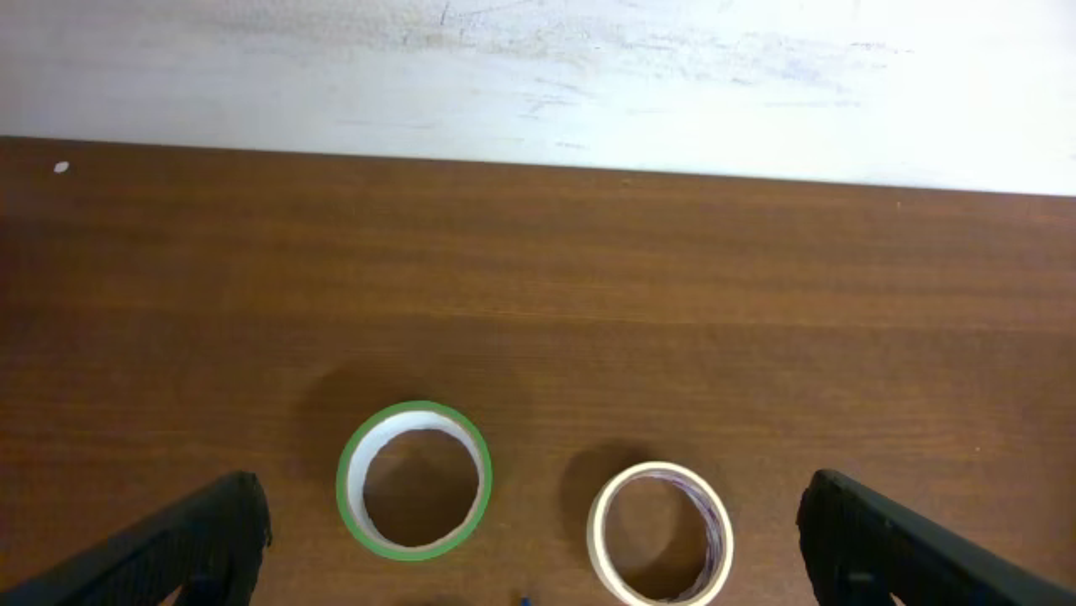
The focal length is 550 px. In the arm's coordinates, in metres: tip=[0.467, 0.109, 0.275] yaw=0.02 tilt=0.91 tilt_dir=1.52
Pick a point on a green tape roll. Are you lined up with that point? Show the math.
Green tape roll: at (416, 414)
Where the gripper would land if it went straight down: (495, 550)
Gap right in the picture ≈ -0.054 m
Gap up in the picture ≈ 0.074 m
Picture right, in the arm's axes = (cos(yaw), sin(yaw)) = (cos(0.02), sin(0.02)) = (1.000, 0.020)
Picture up, in the arm's axes = (-sin(yaw), cos(yaw)) = (-0.020, 1.000)
Move = gap right × picture right + gap up × picture up = -0.054 × (1.000, 0.020) + 0.074 × (-0.020, 1.000) = (-0.055, 0.073) m
New position = tip + move = (0.467, 0.109) + (-0.055, 0.073) = (0.412, 0.182) m
Distance to move = √((-0.055)² + 0.073²) = 0.091 m
Lined up (within 0.02 m)? 0.091 ≥ 0.02, so no
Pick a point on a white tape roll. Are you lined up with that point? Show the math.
White tape roll: at (666, 472)
Where the gripper would land if it went straight down: (495, 550)
Gap right in the picture ≈ 0.110 m
Gap up in the picture ≈ 0.049 m
Picture right, in the arm's axes = (cos(yaw), sin(yaw)) = (cos(0.02), sin(0.02)) = (1.000, 0.020)
Picture up, in the arm's axes = (-sin(yaw), cos(yaw)) = (-0.020, 1.000)
Move = gap right × picture right + gap up × picture up = 0.110 × (1.000, 0.020) + 0.049 × (-0.020, 1.000) = (0.109, 0.051) m
New position = tip + move = (0.467, 0.109) + (0.109, 0.051) = (0.576, 0.160) m
Distance to move = √(0.109² + 0.051²) = 0.120 m
Lined up (within 0.02 m)? 0.120 ≥ 0.02, so no
